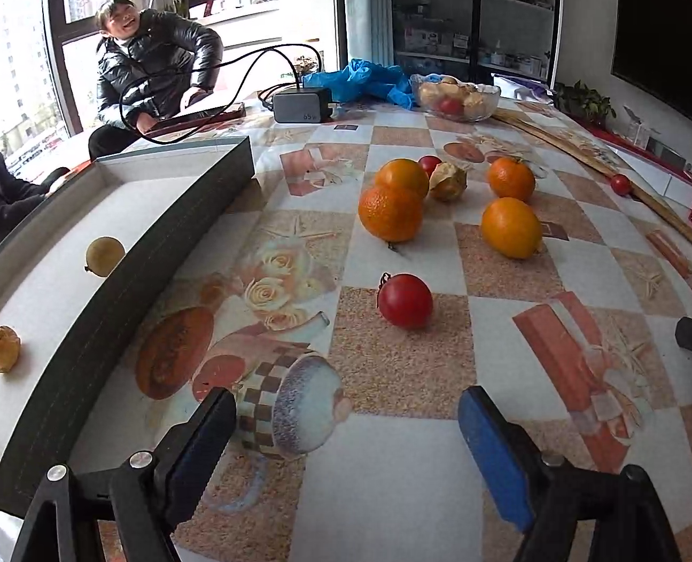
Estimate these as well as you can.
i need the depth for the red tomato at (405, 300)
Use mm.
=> 130 mm
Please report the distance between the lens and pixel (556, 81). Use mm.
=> 1418 mm
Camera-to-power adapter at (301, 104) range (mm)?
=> 349 mm
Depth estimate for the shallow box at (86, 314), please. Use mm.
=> 108 mm
